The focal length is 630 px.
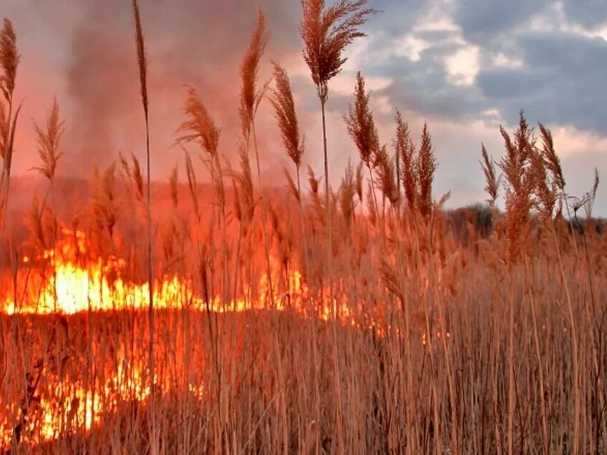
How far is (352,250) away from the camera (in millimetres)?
5223

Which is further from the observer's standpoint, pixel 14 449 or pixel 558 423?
pixel 558 423

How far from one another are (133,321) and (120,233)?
0.59 m

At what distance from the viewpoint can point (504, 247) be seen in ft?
7.83

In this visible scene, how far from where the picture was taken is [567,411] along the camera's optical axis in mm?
4409

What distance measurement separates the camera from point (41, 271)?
3360 millimetres

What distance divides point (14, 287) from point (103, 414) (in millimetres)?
823

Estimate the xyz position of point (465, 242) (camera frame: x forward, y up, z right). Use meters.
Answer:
(12.07, -0.28, 3.03)

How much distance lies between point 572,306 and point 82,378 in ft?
11.8

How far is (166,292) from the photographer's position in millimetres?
3816

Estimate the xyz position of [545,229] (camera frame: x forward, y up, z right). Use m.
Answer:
(2.69, -0.01, 1.00)

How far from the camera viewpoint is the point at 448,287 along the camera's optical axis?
479 centimetres

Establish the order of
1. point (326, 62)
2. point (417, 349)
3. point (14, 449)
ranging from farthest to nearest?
point (417, 349)
point (14, 449)
point (326, 62)

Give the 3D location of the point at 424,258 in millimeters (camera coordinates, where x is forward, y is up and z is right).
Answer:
(4699, -225, 883)

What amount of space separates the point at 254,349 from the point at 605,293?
14.8ft

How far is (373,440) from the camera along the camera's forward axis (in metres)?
3.76

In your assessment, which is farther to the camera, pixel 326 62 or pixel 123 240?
pixel 123 240

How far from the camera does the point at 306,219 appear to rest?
4.77 metres

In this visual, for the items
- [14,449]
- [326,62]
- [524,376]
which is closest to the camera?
[326,62]

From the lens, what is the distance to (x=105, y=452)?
9.21 feet

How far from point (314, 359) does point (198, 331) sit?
1417 mm

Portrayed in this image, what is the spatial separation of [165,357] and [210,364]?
0.35 meters

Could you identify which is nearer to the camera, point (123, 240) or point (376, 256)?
point (376, 256)
